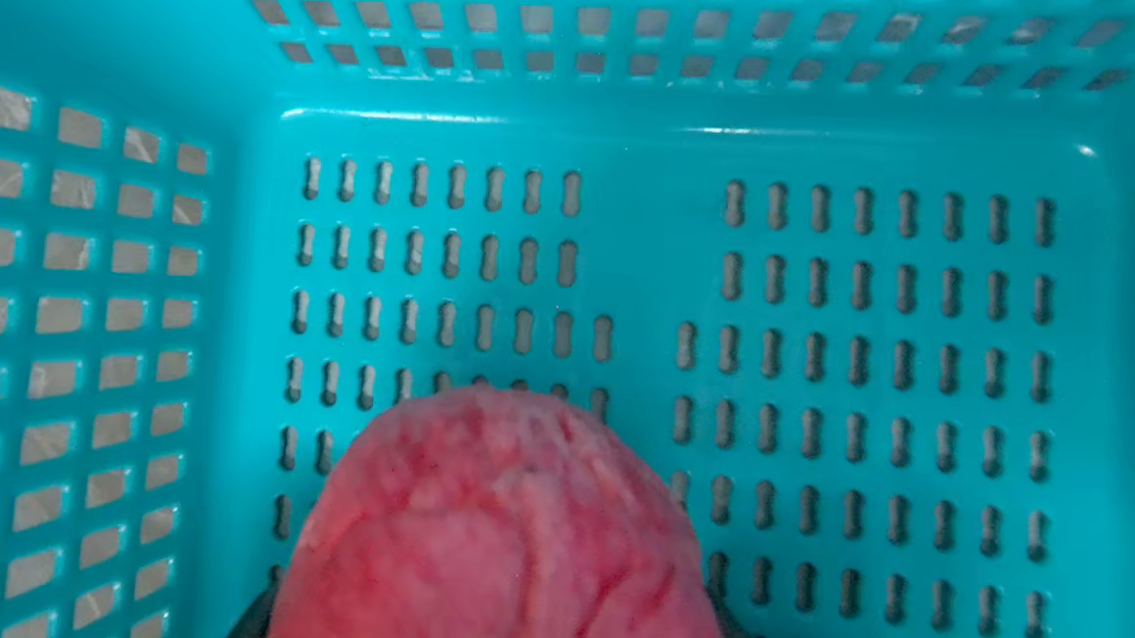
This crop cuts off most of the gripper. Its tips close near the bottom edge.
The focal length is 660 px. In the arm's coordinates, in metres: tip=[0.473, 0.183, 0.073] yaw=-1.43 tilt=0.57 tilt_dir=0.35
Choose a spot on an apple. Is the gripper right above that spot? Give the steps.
Apple: pixel (486, 624)
Spot straight below the gripper: (495, 630)
Gap right in the image ≈ 0.003 m
Gap up in the image ≈ 0.013 m
Image right, in the arm's axes = (cos(yaw), sin(yaw)) = (cos(-1.43), sin(-1.43)) = (0.140, -0.990)
Image up, in the arm's axes = (-sin(yaw), cos(yaw)) = (0.990, 0.140)
Move = gap right × image right + gap up × image up = 0.003 × (0.140, -0.990) + 0.013 × (0.990, 0.140) = (0.013, -0.001) m
Target = tip + move = (0.473, 0.183) + (0.013, -0.001) = (0.486, 0.182) m
Length of the move = √(0.013² + (-0.001)²) = 0.013 m
Lined up (within 0.02 m)? 0.013 < 0.02, so yes
